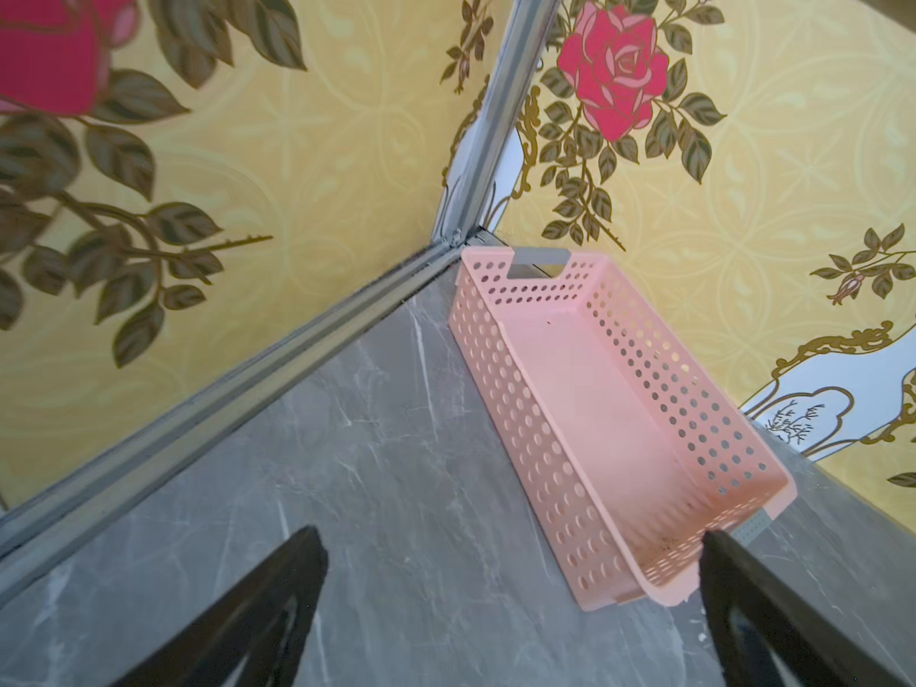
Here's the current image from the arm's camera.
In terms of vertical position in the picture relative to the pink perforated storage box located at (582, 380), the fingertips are further down.
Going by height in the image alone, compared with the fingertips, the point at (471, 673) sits lower.
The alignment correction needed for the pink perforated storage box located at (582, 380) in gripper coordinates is 8.9cm right and 15.2cm down.
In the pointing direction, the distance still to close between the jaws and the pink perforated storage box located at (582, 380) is 30.1cm.
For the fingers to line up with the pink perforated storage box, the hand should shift 8.9cm right.
